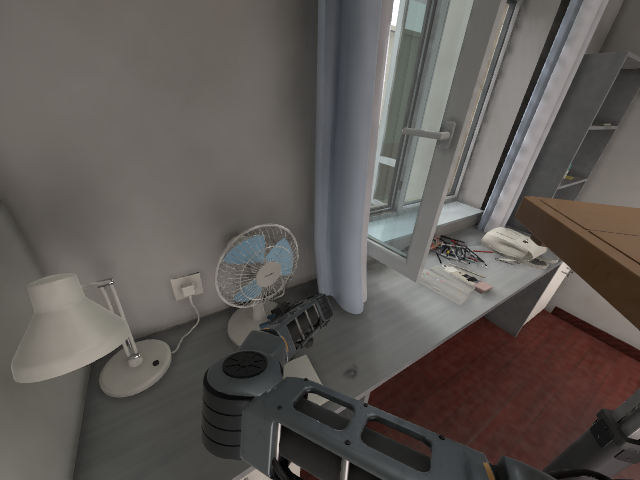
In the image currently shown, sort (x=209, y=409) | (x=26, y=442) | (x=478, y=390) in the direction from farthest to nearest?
1. (x=478, y=390)
2. (x=26, y=442)
3. (x=209, y=409)

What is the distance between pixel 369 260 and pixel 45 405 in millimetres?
1129

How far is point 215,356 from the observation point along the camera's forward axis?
2.526ft

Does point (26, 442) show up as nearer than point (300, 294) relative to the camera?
Yes

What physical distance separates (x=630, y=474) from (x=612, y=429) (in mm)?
1432

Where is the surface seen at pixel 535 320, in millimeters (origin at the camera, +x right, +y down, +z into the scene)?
(1718, 642, 2024)

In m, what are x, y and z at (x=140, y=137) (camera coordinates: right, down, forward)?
(-0.418, -0.239, 0.592)

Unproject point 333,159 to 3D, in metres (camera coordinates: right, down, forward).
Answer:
(0.040, -0.236, 0.746)

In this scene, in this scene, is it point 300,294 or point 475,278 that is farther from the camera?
point 475,278

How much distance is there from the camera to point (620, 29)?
1510 millimetres

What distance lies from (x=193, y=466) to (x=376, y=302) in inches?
28.53

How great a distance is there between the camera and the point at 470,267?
1.277 meters

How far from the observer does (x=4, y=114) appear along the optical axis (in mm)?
473

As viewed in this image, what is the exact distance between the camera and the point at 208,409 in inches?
11.74

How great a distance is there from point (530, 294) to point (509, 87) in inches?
51.46

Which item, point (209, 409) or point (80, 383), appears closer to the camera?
point (209, 409)

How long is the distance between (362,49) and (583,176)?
2105 millimetres

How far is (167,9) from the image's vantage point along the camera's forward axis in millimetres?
524

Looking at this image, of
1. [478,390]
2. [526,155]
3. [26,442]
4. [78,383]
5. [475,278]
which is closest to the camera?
[26,442]

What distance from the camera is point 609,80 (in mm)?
1246

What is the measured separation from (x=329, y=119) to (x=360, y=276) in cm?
49.9

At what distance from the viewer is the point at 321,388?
31.3 centimetres

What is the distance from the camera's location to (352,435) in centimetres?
25.0
